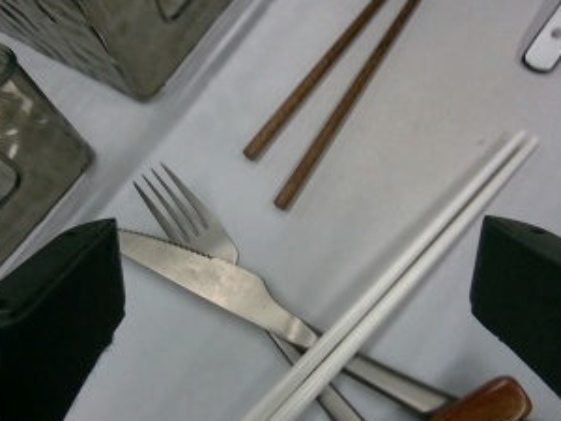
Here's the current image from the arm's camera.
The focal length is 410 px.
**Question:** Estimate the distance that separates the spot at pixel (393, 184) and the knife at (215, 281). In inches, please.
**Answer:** approx. 4.0 inches

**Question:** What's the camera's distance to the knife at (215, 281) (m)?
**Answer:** approx. 0.189 meters

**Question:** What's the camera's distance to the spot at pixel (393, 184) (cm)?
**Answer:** approx. 21.0 centimeters

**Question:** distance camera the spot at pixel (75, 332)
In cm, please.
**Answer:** approx. 7.1 centimeters

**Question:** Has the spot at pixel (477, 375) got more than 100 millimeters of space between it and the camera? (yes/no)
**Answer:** yes

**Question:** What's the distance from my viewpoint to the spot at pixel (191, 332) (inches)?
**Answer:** approx. 7.4 inches

